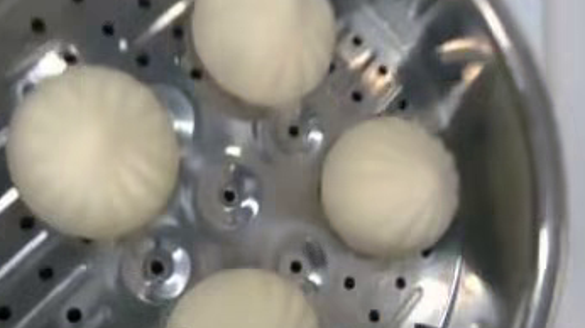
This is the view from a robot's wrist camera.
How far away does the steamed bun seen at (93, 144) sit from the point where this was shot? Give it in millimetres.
233
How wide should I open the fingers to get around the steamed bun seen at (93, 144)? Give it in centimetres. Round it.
7
